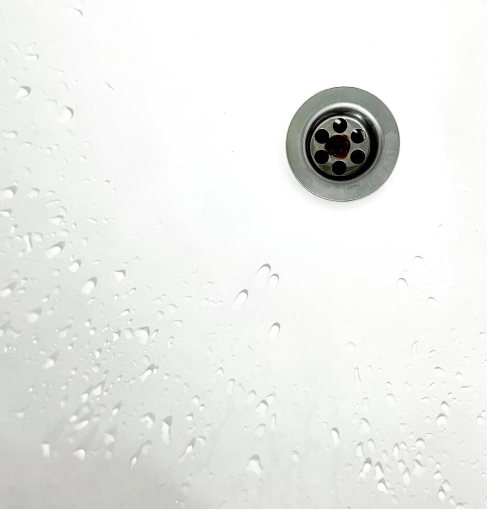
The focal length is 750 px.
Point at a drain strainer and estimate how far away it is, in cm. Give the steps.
Position in the image: (342, 144)
Endpoints: (307, 188), (378, 99)
Size in the image = √((378 - 307)² + (188 - 99)²) = 114 px
Real size ≈ 7.0 cm
Depth = focal length · real size / size in the image = 750 · 7.0 / 114 = 46.1 cm
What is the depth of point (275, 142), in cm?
45.4
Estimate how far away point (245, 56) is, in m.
0.444
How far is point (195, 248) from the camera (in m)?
0.443
